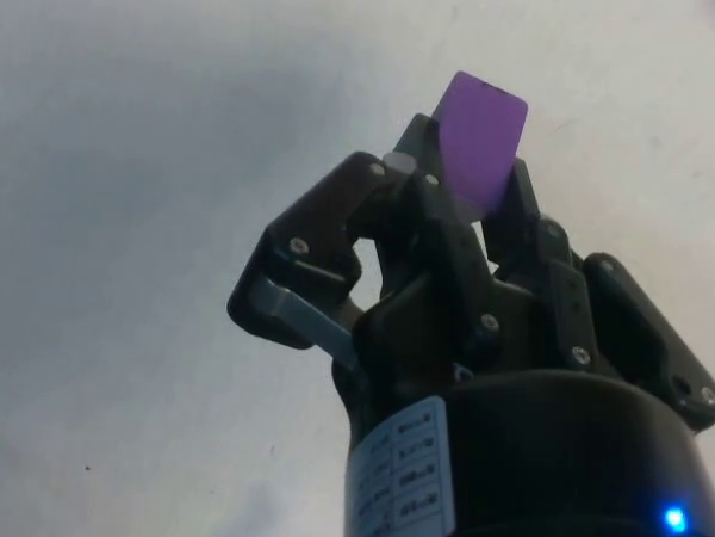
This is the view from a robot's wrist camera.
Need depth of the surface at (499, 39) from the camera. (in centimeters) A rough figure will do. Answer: Depth: 34 centimeters.
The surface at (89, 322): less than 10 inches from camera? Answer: no
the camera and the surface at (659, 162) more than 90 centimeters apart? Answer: no
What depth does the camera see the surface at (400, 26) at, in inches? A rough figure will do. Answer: The camera is 13 inches from the surface at (400, 26).
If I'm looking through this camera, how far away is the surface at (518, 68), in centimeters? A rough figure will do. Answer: Roughly 35 centimeters.
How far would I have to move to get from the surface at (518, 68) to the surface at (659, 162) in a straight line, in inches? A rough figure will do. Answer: Just about 4 inches.
